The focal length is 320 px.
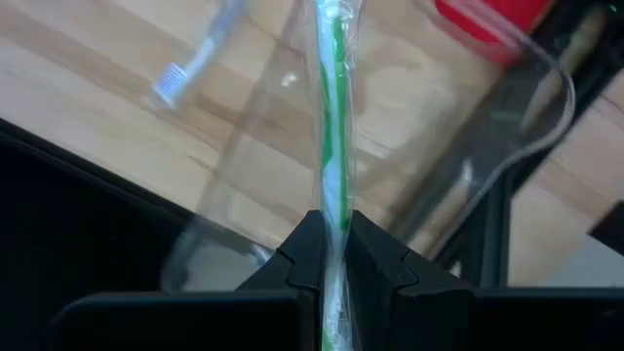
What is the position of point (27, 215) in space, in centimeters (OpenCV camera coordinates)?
(-28.2, 4.3, 31.3)

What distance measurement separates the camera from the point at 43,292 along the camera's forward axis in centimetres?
34.6

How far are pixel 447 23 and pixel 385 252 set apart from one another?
248 mm

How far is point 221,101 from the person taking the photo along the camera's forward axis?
27.7cm

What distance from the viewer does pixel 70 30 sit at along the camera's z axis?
10.08 inches

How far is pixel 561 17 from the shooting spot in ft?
0.780

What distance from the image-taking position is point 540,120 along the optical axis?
0.266 m

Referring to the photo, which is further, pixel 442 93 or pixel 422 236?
pixel 422 236

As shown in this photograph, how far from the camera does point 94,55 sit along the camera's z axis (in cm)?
26.3

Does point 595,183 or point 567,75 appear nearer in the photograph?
point 567,75

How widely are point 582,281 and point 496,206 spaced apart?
0.231 metres

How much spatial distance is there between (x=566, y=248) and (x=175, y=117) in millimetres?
414

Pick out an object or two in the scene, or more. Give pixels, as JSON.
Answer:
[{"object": "green toothbrush", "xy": [334, 117]}]

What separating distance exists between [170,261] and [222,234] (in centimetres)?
6.9

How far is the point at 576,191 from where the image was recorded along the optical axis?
12.08 inches

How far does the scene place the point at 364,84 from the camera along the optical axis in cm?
27.3

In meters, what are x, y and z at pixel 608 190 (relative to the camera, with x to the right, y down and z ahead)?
(0.291, 0.017, 0.306)

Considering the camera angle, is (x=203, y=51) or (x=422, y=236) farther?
(x=422, y=236)
